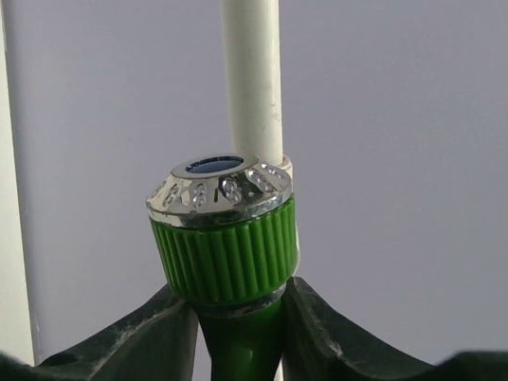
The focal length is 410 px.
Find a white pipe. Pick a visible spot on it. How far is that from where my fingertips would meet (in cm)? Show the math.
Where the fingertips would meet: pixel (237, 275), depth: about 14.9 cm
White pipe: pixel (251, 33), depth: about 16.5 cm
Forward = object depth - fingertip depth = 16.5 - 14.9 = 1.6 cm
Right of the fingertips: about 0.6 cm
Down from the fingertips: about -9.6 cm
Distance = sqrt(forward^2 + right^2 + down^2) = sqrt(1.6^2 + 0.6^2 + (-9.6)^2) = 9.8 cm
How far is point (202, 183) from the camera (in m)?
0.098
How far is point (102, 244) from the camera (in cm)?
64.3
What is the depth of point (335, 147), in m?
0.600
